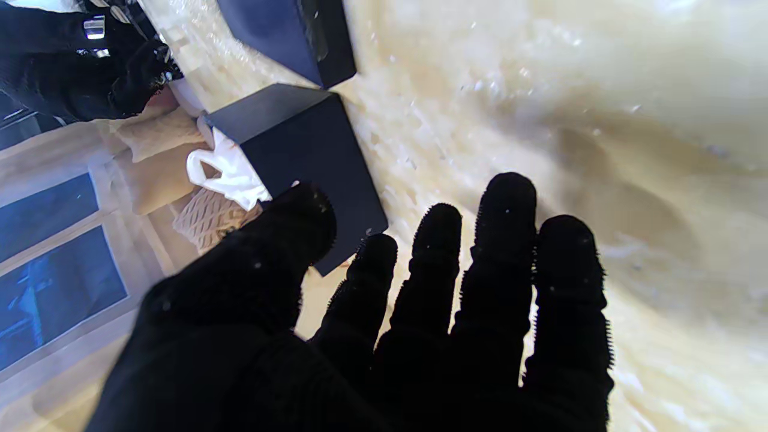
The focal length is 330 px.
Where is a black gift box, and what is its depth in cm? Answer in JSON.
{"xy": [286, 123], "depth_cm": 20.3}
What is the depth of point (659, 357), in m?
0.14
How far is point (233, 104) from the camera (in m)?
0.27
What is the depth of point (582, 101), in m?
0.10
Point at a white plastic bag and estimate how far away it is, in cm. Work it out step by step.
Pixel: (241, 186)
Opposite edges: (200, 150), (257, 202)
Apparent size = √((257 - 200)² + (202 - 150)²) = 77 px
Physical size ≈ 5.8 cm
Distance from the camera = focal length · physical size / apparent size = 330 · 5.8 / 77 = 24.9 cm
